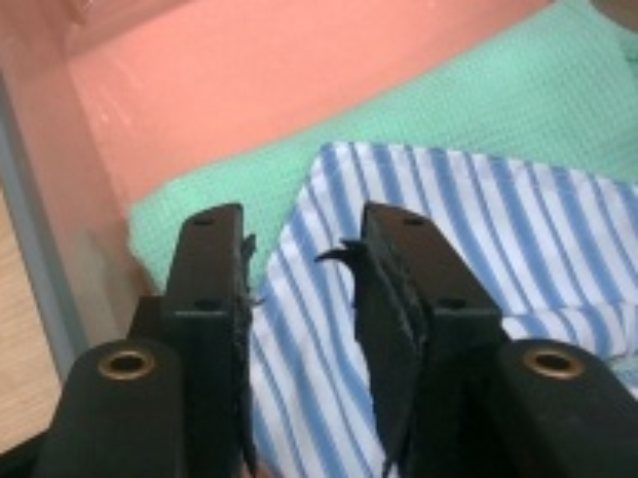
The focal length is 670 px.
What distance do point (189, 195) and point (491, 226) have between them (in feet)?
0.288

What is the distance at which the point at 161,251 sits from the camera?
0.630 feet

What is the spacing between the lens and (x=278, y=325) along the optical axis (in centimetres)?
17.9

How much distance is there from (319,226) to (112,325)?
69 mm

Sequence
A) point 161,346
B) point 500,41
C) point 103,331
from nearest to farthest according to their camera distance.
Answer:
point 161,346 → point 103,331 → point 500,41

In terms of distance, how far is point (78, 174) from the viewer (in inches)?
7.62

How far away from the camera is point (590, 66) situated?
21.4cm

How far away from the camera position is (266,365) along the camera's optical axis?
0.575 feet

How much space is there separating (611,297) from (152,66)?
0.179 m

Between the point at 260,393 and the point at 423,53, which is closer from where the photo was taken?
the point at 260,393

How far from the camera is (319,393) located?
0.561 feet

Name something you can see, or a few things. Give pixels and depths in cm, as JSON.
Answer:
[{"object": "green cloth", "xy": [540, 87], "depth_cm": 21.5}]

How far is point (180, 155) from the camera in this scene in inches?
9.48

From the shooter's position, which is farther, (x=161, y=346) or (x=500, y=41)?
(x=500, y=41)

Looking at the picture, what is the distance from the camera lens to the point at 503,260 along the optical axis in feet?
0.630

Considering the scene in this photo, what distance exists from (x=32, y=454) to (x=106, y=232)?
0.434 ft

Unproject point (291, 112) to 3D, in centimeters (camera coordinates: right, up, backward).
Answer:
(-1.1, 4.6, -24.6)

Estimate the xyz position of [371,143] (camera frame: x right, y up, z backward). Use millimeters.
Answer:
(15, 28, -203)
